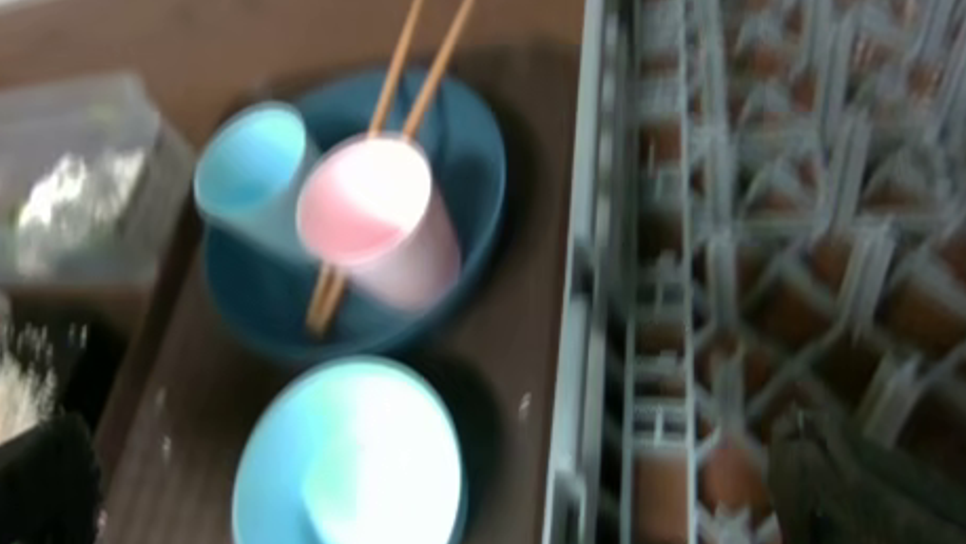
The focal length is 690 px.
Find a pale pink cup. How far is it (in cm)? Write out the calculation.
Pixel: (374, 224)
Opposite edges: (323, 159), (450, 285)
Size in pixels = √((450 − 323)² + (285 − 159)²) = 179 px
True size ≈ 10.0 cm
Distance from the camera = focal length × true size / size in pixels = 690 × 10.0 / 179 = 38.5 cm
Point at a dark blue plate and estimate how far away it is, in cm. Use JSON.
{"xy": [262, 285], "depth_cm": 44.1}
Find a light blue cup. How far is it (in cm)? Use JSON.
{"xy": [351, 481], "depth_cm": 36.5}
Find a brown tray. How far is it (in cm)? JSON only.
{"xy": [197, 389], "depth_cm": 44.2}
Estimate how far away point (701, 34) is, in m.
0.42
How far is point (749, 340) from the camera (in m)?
0.32
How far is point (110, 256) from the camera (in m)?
0.48
